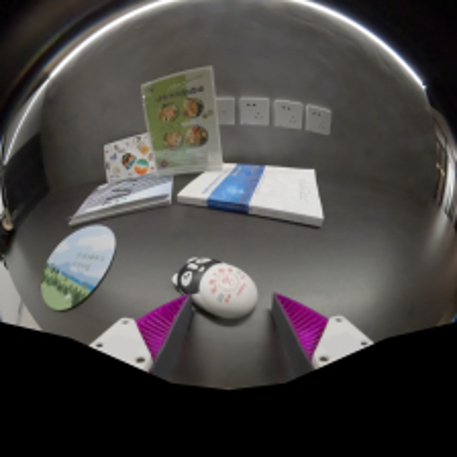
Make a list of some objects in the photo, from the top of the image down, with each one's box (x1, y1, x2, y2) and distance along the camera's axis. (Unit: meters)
- green menu sign: [141, 67, 222, 175], 0.387 m
- white wall socket: [239, 98, 269, 126], 0.440 m
- white wall socket: [216, 98, 235, 124], 0.439 m
- white wall socket: [273, 100, 304, 131], 0.432 m
- white wall socket: [306, 104, 333, 135], 0.424 m
- white patterned card: [104, 133, 157, 184], 0.509 m
- white box with blue band: [177, 163, 324, 226], 0.371 m
- stacked booklet: [69, 175, 173, 226], 0.416 m
- white panda computer mouse: [171, 257, 257, 318], 0.159 m

